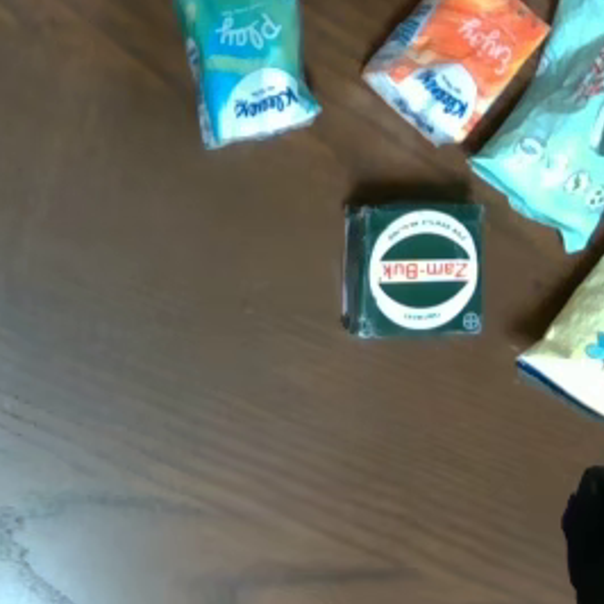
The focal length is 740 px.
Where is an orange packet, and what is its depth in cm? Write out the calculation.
Position in the image: (443, 66)
Opposite edges: (414, 13), (501, 93)
Size in pixels = sqrt((501 - 414)^2 + (93 - 13)^2) = 118 px
Physical size: about 5.4 cm
Depth = focal length * physical size / size in pixels = 740 * 5.4 / 118 = 33.9 cm
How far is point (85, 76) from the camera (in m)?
0.333
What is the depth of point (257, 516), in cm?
36.3
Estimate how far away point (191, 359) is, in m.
0.351
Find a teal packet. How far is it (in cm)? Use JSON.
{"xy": [555, 157], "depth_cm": 34.1}
